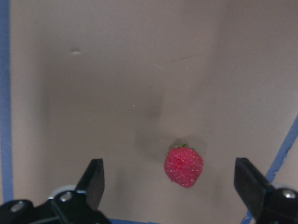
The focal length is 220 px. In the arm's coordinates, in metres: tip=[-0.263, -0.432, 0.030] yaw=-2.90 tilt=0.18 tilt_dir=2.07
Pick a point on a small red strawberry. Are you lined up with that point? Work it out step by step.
Small red strawberry: at (184, 166)
Spot straight below the gripper: (165, 143)
Offset right in the image ~ 0.013 m
Offset up in the image ~ -0.007 m
Image right, in the arm's axes = (cos(yaw), sin(yaw)) = (cos(-2.90), sin(-2.90)) = (-0.971, -0.239)
Image up, in the arm's axes = (-sin(yaw), cos(yaw)) = (0.239, -0.971)
Move = offset right * image right + offset up * image up = 0.013 * (-0.971, -0.239) + (-0.007) * (0.239, -0.971) = (-0.014, 0.004) m
Goal = tip + move = (-0.263, -0.432) + (-0.014, 0.004) = (-0.277, -0.428) m
Distance to move = sqrt((-0.014)**2 + 0.004**2) = 0.015 m
Lined up (within 0.02 m)? 0.015 < 0.02, so yes
